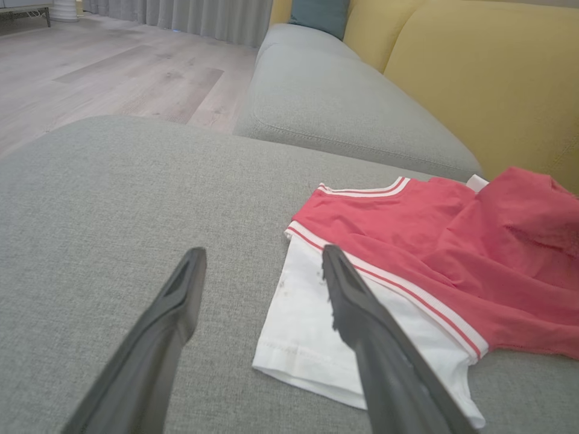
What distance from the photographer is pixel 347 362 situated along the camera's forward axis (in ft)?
0.58

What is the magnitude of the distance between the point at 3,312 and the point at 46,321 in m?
0.03

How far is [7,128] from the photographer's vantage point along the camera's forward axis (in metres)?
0.94

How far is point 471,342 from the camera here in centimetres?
19.5

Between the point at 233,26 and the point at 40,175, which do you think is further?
the point at 233,26

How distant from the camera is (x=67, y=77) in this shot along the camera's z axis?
141.8 centimetres

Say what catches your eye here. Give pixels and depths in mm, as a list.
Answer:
- yellow backrest (510, 79): 729 mm

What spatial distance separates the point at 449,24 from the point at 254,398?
1.29 metres

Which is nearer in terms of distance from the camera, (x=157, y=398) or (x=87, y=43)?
(x=157, y=398)

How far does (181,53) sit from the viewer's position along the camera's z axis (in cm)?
235.5

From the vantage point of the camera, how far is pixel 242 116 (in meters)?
0.67

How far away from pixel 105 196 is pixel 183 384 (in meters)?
0.18

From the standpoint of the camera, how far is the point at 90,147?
30.8cm

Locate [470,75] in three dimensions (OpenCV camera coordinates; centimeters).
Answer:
(50.7, -40.0, 87.3)

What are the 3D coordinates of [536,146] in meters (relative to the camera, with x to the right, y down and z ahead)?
(0.502, -0.144, 0.632)

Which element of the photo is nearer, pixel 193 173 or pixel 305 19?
pixel 193 173

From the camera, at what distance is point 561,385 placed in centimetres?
20.2

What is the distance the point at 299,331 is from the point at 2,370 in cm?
16.2
